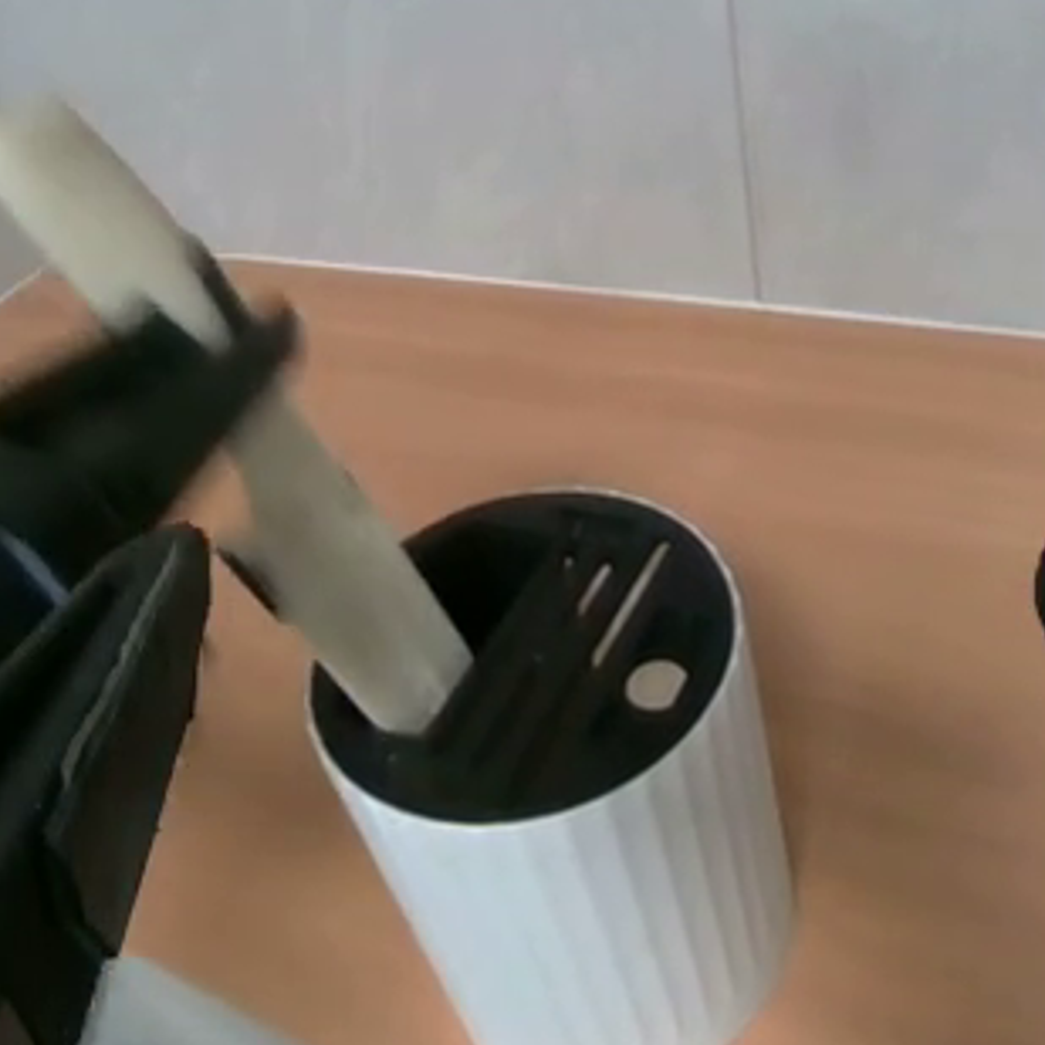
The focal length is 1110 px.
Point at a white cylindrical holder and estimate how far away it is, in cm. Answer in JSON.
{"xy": [566, 823], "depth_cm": 32.7}
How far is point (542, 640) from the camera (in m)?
0.380
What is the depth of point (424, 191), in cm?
93.9
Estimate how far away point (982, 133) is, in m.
0.684
